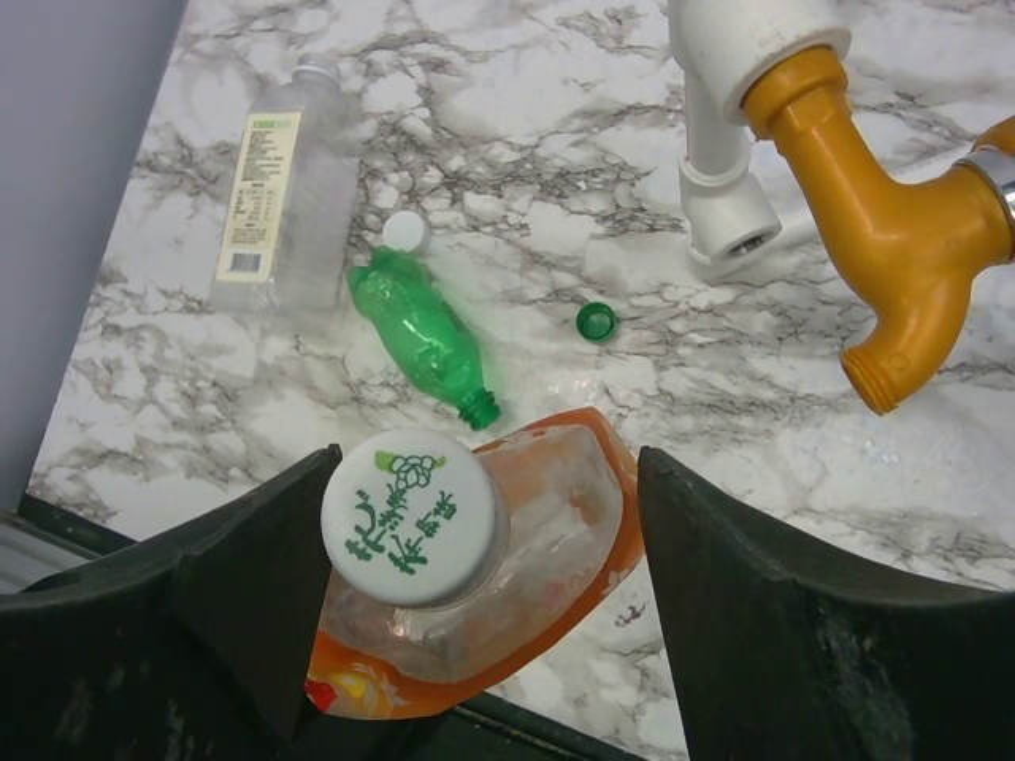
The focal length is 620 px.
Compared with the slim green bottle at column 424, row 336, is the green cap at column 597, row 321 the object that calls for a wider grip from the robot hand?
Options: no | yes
no
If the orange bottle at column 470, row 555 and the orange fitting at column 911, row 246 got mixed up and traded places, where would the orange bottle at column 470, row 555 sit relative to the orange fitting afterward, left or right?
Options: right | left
right
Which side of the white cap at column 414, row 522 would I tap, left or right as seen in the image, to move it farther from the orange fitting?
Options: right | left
right
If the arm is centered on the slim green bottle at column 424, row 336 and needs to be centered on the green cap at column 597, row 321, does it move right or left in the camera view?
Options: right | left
right
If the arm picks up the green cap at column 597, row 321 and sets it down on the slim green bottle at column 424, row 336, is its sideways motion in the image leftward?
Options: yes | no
yes
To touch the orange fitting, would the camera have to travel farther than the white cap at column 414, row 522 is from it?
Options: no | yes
yes
